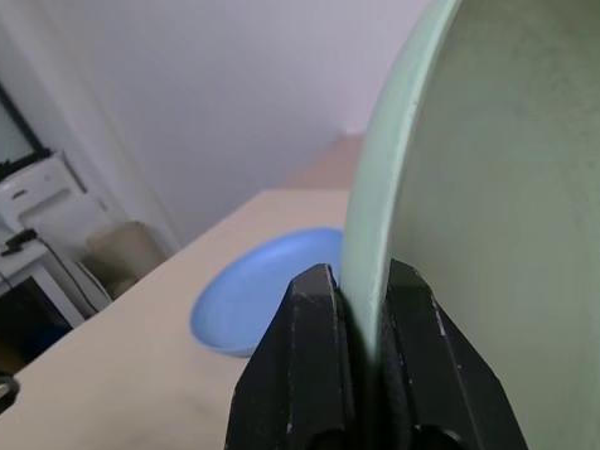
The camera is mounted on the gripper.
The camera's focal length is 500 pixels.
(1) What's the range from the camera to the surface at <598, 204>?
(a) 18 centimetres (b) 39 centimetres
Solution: a
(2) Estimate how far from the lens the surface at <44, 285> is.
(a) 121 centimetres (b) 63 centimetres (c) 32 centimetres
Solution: a
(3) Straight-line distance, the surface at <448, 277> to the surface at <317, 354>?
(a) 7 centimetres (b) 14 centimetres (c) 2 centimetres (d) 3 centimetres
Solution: a
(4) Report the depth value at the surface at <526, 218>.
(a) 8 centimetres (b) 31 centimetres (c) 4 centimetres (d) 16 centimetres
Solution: d
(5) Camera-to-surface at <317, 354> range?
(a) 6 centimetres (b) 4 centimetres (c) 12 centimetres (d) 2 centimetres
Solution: a
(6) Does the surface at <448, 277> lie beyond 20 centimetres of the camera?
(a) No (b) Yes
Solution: a
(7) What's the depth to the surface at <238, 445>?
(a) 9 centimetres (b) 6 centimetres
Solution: b
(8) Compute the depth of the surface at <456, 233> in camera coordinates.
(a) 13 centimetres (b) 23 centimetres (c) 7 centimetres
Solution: a
